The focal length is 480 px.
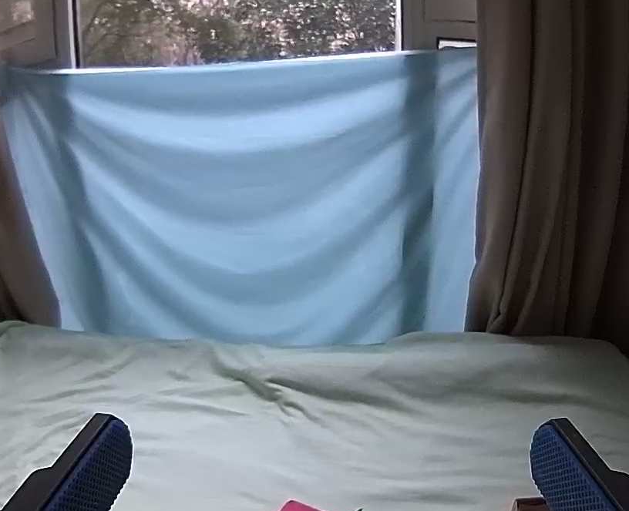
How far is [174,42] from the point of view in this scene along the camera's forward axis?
100.6cm

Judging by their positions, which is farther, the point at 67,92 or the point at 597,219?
the point at 67,92

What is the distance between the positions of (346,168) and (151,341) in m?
0.613

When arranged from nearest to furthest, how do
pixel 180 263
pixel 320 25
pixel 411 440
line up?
pixel 411 440 < pixel 320 25 < pixel 180 263

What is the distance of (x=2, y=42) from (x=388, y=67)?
1054 millimetres

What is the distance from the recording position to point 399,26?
0.934 m

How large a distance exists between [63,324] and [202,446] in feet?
2.412

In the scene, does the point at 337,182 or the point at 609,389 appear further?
the point at 337,182

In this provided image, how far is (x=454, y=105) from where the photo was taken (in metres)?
0.957

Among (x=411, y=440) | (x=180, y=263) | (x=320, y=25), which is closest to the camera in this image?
(x=411, y=440)

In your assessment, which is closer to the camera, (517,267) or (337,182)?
(517,267)

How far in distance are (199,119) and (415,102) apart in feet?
1.575

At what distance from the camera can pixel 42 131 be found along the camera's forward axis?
3.451 feet

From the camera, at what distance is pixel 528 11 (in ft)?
2.187

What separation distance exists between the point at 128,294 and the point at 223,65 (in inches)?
24.91

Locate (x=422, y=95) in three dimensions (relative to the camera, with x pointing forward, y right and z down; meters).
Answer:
(0.962, 0.228, -0.347)

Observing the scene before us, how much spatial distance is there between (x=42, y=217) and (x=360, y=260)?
2.819ft

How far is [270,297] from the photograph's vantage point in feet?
3.775

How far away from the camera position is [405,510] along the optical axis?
0.623 meters

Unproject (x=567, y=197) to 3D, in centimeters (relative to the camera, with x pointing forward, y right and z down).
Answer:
(81.3, 48.4, -11.9)

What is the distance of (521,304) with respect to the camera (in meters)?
0.894

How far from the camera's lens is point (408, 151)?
1005 mm

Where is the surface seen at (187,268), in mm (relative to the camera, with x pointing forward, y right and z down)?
(1145, -315, 30)
